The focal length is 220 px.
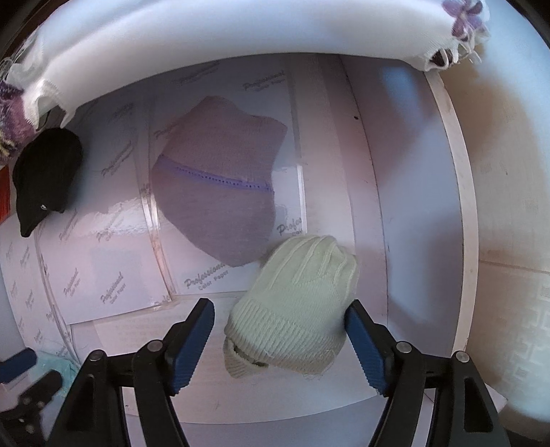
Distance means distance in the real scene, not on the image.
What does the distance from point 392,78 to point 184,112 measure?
5.92 inches

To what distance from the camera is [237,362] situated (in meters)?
0.10

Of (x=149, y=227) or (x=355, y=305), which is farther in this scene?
(x=149, y=227)

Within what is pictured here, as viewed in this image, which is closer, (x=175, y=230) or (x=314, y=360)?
(x=314, y=360)

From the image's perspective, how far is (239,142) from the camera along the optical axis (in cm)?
11.5

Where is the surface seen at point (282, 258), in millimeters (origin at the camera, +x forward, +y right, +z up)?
(110, 4, -17)

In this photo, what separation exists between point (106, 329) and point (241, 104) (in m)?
0.22

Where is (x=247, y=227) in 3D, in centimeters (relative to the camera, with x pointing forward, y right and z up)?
(12.0, -1.5, -0.2)

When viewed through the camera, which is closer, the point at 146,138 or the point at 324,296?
the point at 324,296

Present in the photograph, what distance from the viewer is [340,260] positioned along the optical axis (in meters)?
0.11

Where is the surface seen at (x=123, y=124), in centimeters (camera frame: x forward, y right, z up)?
(14.5, -12.7, 8.6)

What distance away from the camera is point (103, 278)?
14.3 cm

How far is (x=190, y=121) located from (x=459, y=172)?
0.487 feet

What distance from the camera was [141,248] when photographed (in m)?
0.15

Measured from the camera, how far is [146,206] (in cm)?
14.7

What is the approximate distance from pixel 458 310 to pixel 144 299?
0.707 ft

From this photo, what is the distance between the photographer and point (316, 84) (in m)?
0.15

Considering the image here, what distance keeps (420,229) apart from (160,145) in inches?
7.54

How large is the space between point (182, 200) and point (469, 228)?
157mm

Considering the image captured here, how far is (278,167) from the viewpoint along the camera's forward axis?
0.15m

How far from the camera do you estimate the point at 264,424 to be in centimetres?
14.4
